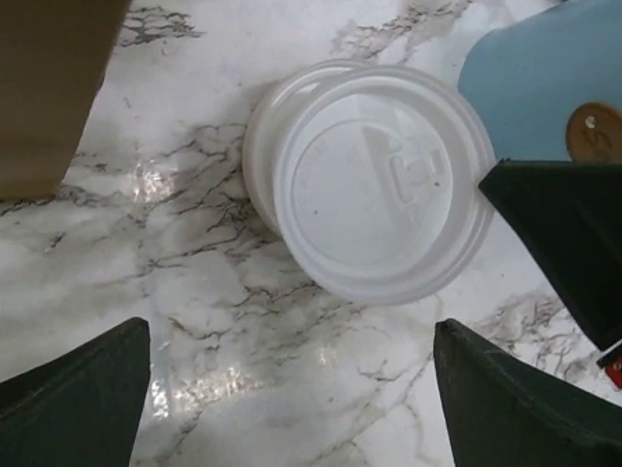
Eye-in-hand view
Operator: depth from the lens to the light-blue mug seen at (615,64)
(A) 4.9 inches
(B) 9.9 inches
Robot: B
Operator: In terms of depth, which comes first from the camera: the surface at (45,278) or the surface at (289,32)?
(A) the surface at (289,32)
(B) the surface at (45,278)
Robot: B
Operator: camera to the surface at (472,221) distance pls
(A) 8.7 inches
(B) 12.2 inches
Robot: A
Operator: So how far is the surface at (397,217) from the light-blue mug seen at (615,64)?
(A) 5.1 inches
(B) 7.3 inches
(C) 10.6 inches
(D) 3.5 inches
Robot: A
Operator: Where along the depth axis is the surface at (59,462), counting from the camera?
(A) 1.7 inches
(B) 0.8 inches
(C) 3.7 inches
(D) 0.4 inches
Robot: C
